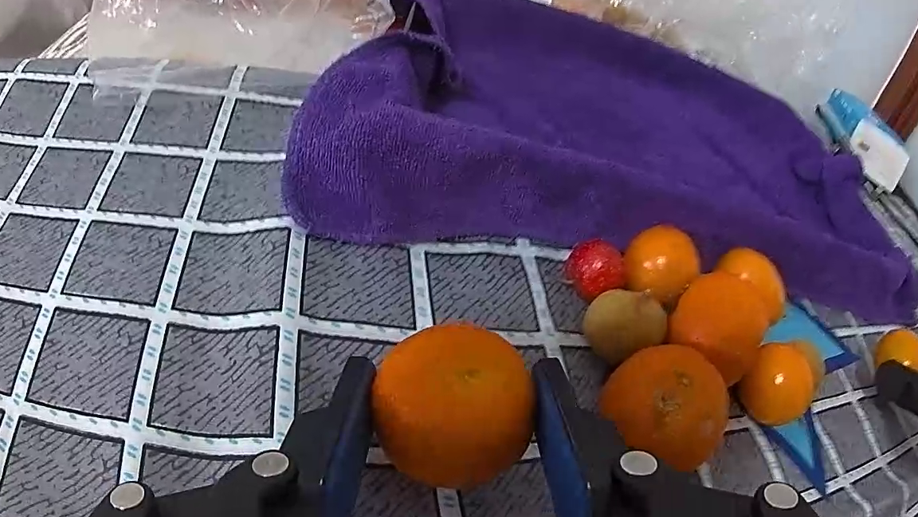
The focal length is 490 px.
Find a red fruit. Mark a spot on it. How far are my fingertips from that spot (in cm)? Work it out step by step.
Where the fingertips would meet: pixel (454, 371), depth ≈ 13.1 cm
Red fruit: pixel (595, 266), depth ≈ 16.6 cm
Forward = object depth − fingertip depth = 16.6 − 13.1 = 3.5 cm
Right of the fingertips ≈ 4.9 cm
Down from the fingertips ≈ -2.7 cm
Distance = √(forward² + right² + down²) = √(3.5² + 4.9² + (-2.7)²) = 6.6 cm
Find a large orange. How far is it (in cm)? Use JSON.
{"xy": [719, 317], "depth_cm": 14.2}
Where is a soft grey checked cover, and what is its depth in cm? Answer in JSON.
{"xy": [86, 298], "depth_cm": 12.3}
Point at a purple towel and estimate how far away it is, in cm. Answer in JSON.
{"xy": [507, 115], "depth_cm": 24.7}
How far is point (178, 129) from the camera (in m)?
0.18
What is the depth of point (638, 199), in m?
0.18
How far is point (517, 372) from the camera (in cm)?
10.6
